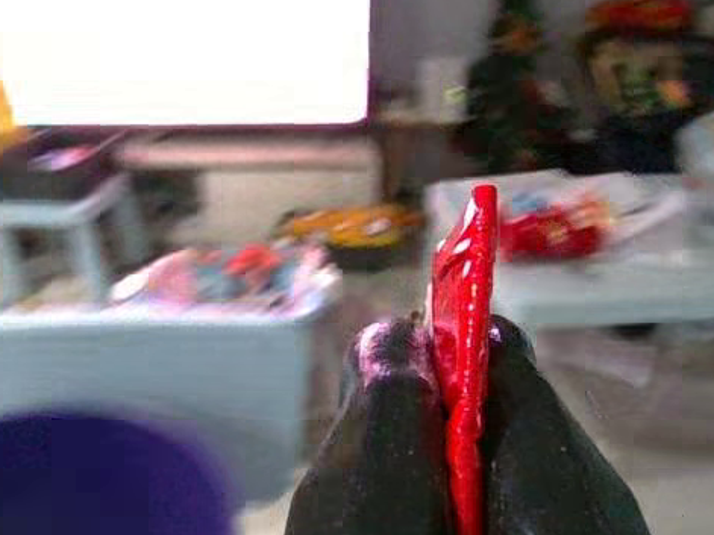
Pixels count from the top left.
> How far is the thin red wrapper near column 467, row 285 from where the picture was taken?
approximately 73 millimetres
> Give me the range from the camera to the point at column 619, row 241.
approximately 1023 millimetres
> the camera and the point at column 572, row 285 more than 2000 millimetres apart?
no
